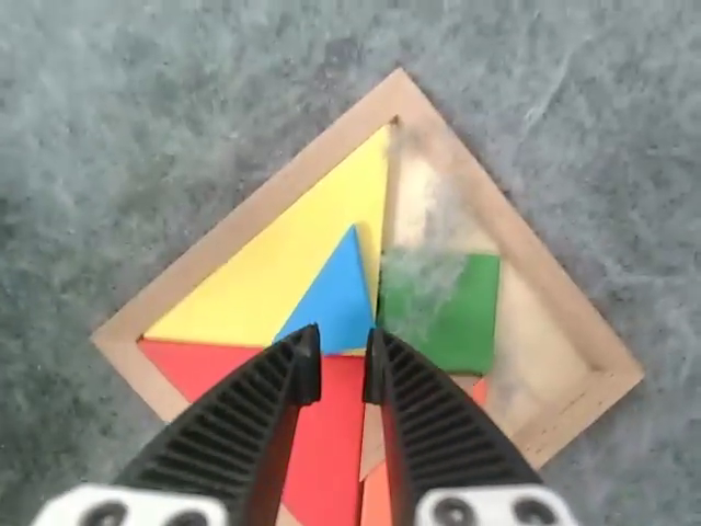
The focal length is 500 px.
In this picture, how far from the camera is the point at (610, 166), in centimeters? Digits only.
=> 16.3
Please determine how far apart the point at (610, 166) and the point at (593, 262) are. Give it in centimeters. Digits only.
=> 3.2
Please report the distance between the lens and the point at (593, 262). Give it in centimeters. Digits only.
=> 16.5
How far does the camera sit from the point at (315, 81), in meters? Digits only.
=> 0.159
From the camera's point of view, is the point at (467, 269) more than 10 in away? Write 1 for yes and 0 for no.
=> 0
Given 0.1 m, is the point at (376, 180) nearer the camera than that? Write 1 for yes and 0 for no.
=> 0
